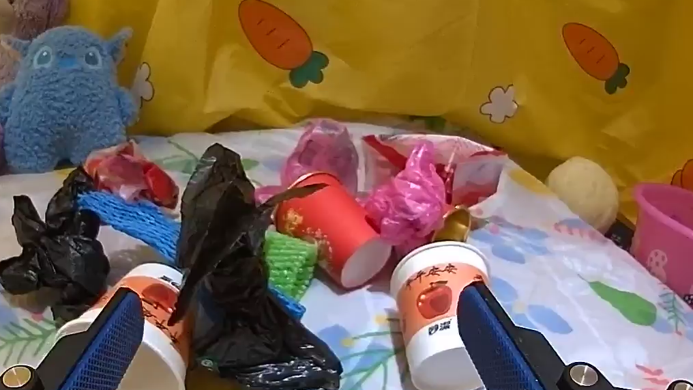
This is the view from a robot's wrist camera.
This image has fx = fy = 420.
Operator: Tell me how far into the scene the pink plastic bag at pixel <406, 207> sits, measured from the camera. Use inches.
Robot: 10.8
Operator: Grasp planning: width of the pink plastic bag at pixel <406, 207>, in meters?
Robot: 0.059
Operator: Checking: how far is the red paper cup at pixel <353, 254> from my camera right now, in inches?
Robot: 11.5
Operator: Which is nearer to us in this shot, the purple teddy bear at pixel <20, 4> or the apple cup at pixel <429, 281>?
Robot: apple cup
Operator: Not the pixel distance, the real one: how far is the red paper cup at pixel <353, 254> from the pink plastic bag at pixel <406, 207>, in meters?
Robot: 0.051
